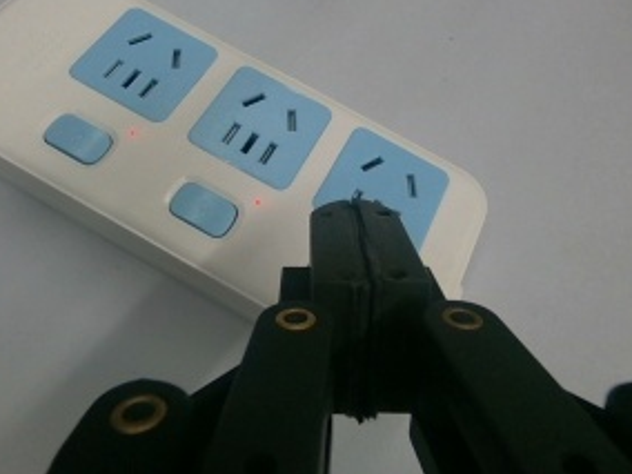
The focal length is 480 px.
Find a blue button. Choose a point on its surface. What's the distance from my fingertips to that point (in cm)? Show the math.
Where the fingertips would meet: pixel (346, 241), depth: about 11.4 cm
Blue button: pixel (201, 208), depth: about 13.6 cm
Forward = object depth - fingertip depth = 13.6 - 11.4 = 2.2 cm
Right of the fingertips: about -3.9 cm
Down from the fingertips: about -0.8 cm
Distance = sqrt(forward^2 + right^2 + down^2) = sqrt(2.2^2 + (-3.9)^2 + (-0.8)^2) = 4.5 cm
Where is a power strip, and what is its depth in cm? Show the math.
Location: (159, 134)
Edge pixels: (148, 262), (257, 60)
Apparent size = sqrt((257 - 148)^2 + (262 - 60)^2) = 230 px
Actual size: about 7.4 cm
Depth = focal length * actual size / apparent size = 480 * 7.4 / 230 = 15.4 cm
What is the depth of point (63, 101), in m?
0.142
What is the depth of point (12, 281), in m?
0.147
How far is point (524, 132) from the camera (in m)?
0.202
